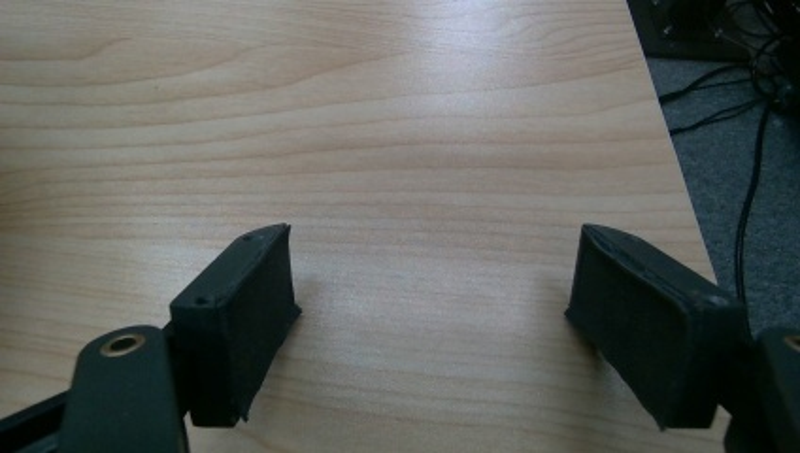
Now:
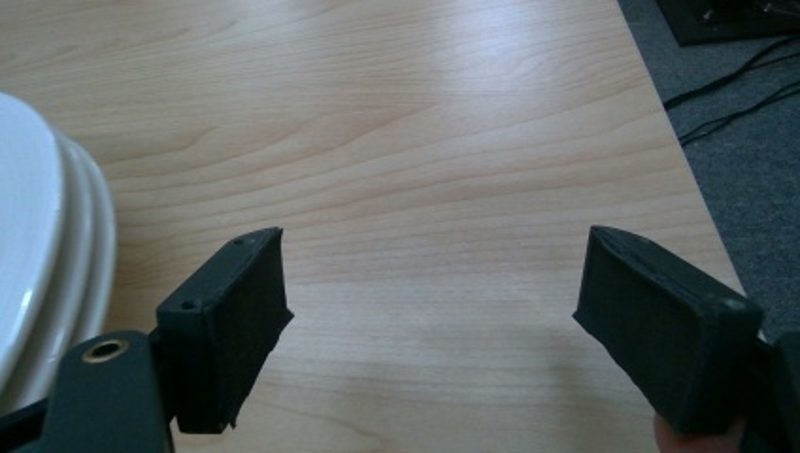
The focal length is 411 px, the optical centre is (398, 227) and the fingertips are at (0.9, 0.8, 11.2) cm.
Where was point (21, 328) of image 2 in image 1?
out of view
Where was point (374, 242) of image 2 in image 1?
[313, 206]
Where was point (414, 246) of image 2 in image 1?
[361, 216]
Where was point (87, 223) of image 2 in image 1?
out of view
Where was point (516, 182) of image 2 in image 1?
[489, 155]
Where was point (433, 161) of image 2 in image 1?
[395, 118]
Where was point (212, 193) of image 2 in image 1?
[110, 120]
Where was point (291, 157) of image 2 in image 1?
[222, 90]
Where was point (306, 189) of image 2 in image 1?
[235, 131]
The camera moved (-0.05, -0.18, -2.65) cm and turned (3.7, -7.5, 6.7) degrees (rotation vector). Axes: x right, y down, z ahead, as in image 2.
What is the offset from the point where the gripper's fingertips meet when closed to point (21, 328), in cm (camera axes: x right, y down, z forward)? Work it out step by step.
In image 1: out of view, so can't triangulate
Estimated depth ≈ 9.4 cm
Right of the camera = (x − centre x) × depth / focal length = (21 − 398) × 9.4 / 411 = -8.6 cm
Down from the camera = (y − centre y) × depth / focal length = (328 − 227) × 9.4 / 411 = 2.3 cm
From the fingertips = (right, down, depth) − fingertips = (-8.6, 2.3, 9.4) − (0.9, 0.8, 11.2) = (-9.5, 1.5, -1.8) cm
Between the fingers? no
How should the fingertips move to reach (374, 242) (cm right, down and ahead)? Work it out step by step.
In image 1: (313, 206)
Lens distortion: small
With the camera's turn undone = (313, 206) rotated by (-3.7, 7.5, -6.7) degrees = (368, 239)
Disparity in x = 368 − 374 = -6 px, too small to triangulate
Estimated depth ≈ 14.9 cm
Right of the camera = (x − centre x) × depth / focal length = (374 − 398) × 14.9 / 411 = -0.9 cm
Down from the camera = (y − centre y) × depth / focal length = (242 − 227) × 14.9 / 411 = 0.5 cm
From the fingertips = (right, down, depth) − fingertips = (-0.9, 0.5, 14.9) − (0.9, 0.8, 11.2) = (-1.8, -0.3, 3.7) cm
Between the fingers? no
